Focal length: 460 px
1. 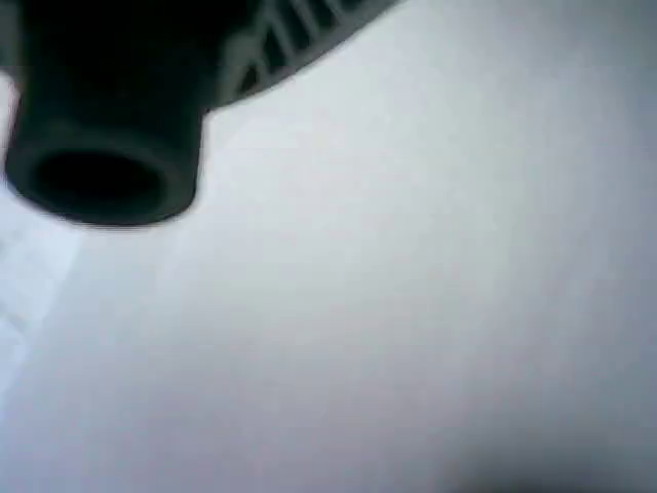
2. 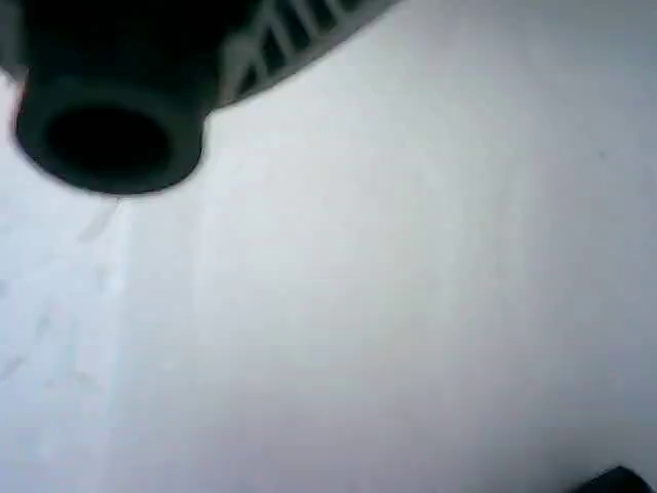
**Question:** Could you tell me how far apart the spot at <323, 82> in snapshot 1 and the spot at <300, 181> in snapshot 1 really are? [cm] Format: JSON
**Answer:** {"value_cm": 4.1}

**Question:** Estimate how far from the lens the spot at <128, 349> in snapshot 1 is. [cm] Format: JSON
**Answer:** {"value_cm": 19.8}

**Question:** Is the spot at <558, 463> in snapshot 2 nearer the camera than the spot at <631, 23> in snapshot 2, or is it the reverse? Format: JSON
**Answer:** {"value": "spot at <631, 23> in snapshot 2"}

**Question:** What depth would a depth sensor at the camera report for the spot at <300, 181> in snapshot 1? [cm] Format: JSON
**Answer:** {"value_cm": 19.5}

